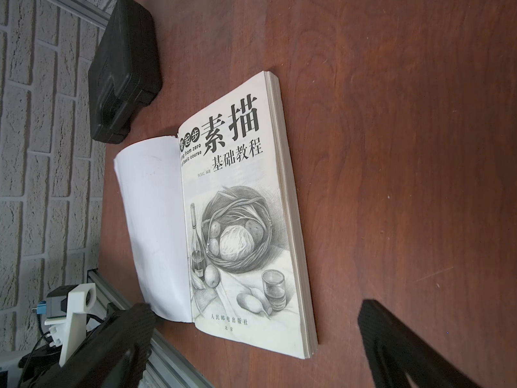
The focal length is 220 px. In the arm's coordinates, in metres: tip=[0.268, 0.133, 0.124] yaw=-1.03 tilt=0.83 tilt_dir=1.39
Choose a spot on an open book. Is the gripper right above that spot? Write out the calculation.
Open book: at (236, 208)
Going straight down, the gripper lands at: (348, 258)
Error right in the image ≈ -0.117 m
Error up in the image ≈ 0.040 m
Image right, in the arm's axes = (cos(yaw), sin(yaw)) = (cos(-1.03), sin(-1.03)) = (0.515, -0.857)
Image up, in the arm's axes = (-sin(yaw), cos(yaw)) = (0.857, 0.515)
Move = error right · image right + error up · image up = -0.117 · (0.515, -0.857) + 0.040 · (0.857, 0.515) = (-0.026, 0.121) m
Target = tip + move = (0.268, 0.133) + (-0.026, 0.121) = (0.242, 0.254) m
Distance to move = √((-0.026)² + 0.121²) = 0.124 m
Lined up (within 0.02 m)? 0.124 ≥ 0.02, so no
